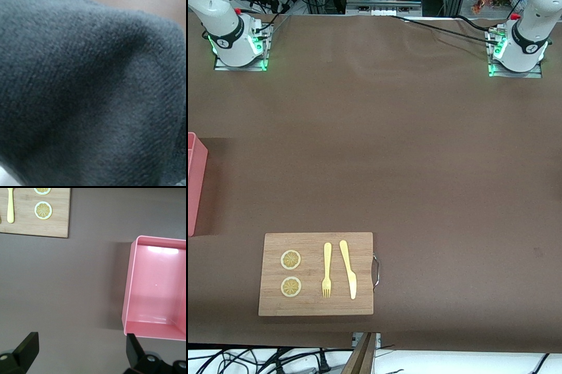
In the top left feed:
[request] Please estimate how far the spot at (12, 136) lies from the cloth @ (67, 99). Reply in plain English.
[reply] The real-world distance between the spot at (12, 136) and the cloth @ (67, 99) is approximately 2.7 cm.
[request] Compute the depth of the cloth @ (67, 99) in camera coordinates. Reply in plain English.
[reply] Looking through the camera, the cloth @ (67, 99) is about 11.0 cm away.
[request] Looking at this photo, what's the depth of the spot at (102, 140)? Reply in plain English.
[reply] In this image, the depth of the spot at (102, 140) is roughly 11.1 cm.
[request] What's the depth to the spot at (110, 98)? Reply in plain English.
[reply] From the viewpoint of this photo, the spot at (110, 98) is 11.0 cm away.
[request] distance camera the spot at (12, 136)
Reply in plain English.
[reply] Measured from the camera, the spot at (12, 136) is 11.2 cm away.
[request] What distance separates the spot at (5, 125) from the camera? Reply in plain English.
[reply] The spot at (5, 125) appears at a camera distance of 11.0 cm.
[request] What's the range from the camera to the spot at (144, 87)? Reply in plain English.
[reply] The range from the camera to the spot at (144, 87) is 10.5 cm.
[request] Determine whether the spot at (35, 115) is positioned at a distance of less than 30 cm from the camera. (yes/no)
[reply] Yes.
